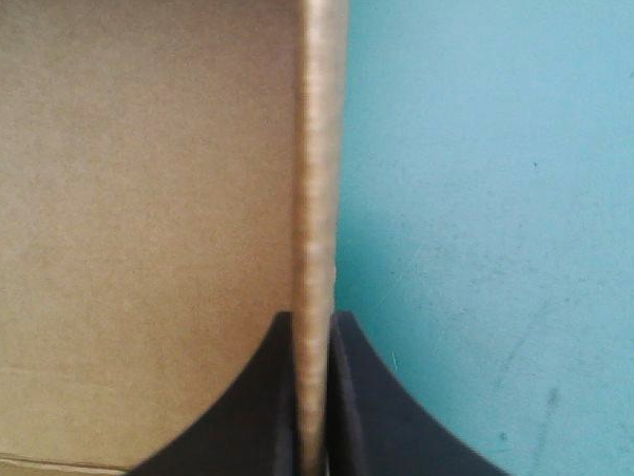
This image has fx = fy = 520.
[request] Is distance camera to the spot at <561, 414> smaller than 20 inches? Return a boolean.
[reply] true
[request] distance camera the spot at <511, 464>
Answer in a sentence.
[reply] I'd say 12.6 inches.
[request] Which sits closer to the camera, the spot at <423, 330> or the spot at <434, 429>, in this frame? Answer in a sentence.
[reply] The spot at <434, 429> is closest.
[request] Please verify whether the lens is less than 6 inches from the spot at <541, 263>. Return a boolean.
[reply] false
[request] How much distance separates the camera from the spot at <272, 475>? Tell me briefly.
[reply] Looks like 2.5 inches.
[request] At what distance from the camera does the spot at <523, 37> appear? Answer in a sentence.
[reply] The camera is 14.4 inches from the spot at <523, 37>.
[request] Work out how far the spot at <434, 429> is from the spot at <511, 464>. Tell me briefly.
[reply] roughly 11.1 inches
